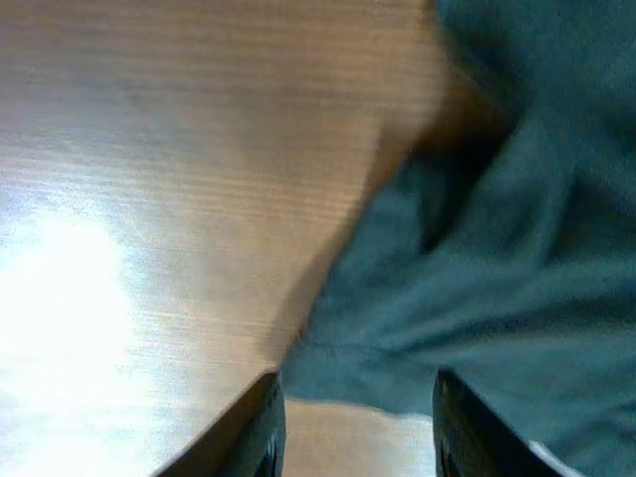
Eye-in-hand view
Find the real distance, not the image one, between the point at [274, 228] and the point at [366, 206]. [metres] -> about 0.028 m
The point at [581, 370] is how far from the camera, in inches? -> about 5.6 in
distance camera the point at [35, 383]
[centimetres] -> about 17.2 cm
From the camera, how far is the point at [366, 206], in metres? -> about 0.123 m
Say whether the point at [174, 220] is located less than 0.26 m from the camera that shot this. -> yes
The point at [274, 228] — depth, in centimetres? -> about 12.9 cm
